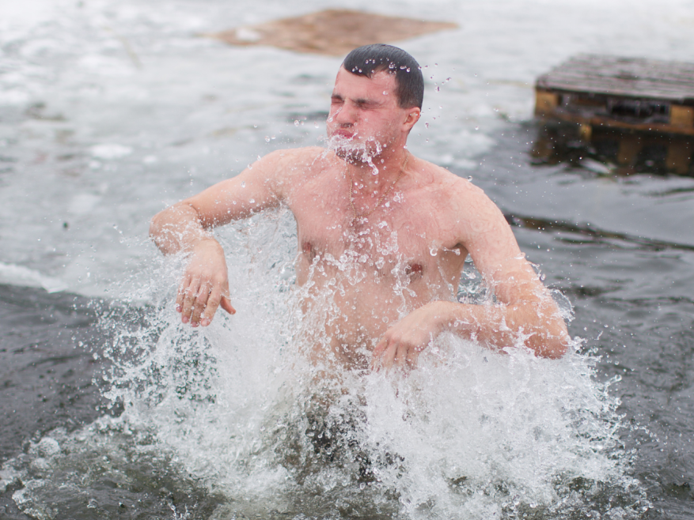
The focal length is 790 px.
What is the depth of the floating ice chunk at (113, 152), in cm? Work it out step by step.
Endpoints: (89, 150), (132, 150)
Real size: about 36.6 cm
Size in pixels = 132 - 89 = 43 px
Distance from the camera = focal length * real size / size in pixels = 790 * 36.6 / 43 = 672.4 cm
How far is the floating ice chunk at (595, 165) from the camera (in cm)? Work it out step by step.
Endpoints: (580, 160), (611, 172)
Real size: about 27.9 cm
Size in pixels = sqrt((611 - 580)^2 + (172 - 160)^2) = 33 px
Distance from the camera = focal length * real size / size in pixels = 790 * 27.9 / 33 = 667.9 cm
